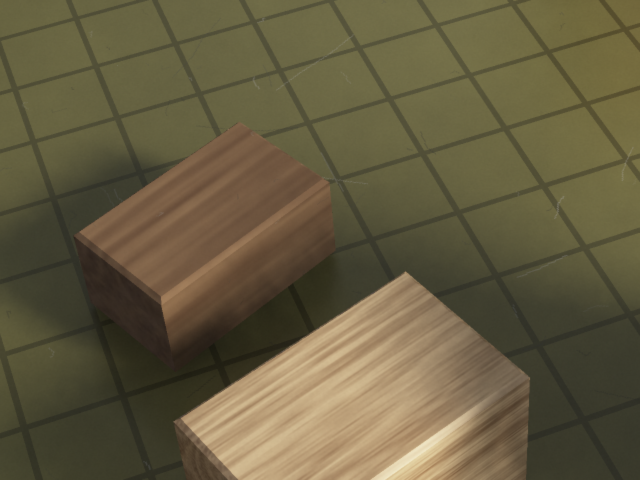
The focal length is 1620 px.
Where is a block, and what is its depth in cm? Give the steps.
Location: (207, 244)
Opposite edges: (108, 316), (305, 166)
Span in pixels = √((305 − 108)² + (316 − 166)²) = 248 px
Physical span ≈ 6.7 cm
Distance from the camera = focal length × physical span ÷ span in pixels = 1620 × 6.7 ÷ 248 = 43.8 cm
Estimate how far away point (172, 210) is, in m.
0.426
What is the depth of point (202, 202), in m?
0.427
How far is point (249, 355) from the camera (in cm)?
42.8
